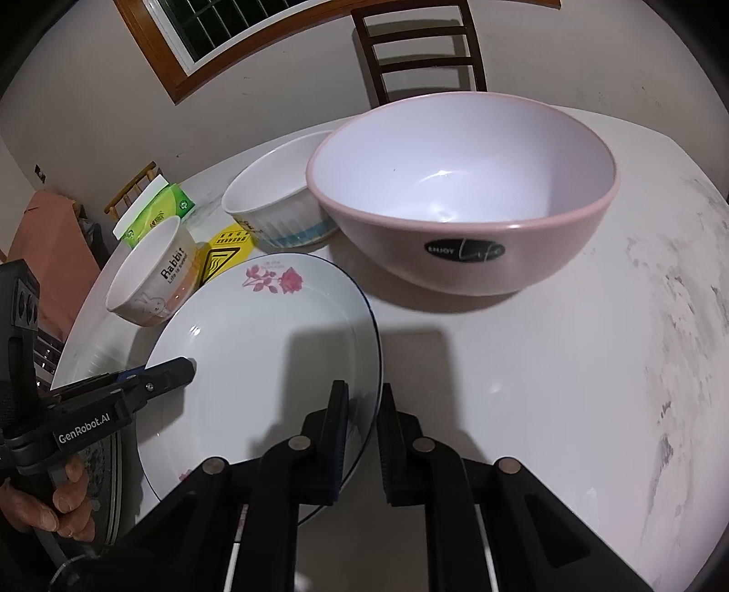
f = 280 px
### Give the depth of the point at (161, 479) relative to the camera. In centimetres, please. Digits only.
11.0

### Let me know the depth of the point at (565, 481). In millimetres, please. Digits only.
84

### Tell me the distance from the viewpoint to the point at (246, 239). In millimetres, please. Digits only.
260

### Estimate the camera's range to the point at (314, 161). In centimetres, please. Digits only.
12.1

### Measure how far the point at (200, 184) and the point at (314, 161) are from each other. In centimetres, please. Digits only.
50.7

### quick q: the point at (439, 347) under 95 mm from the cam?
no

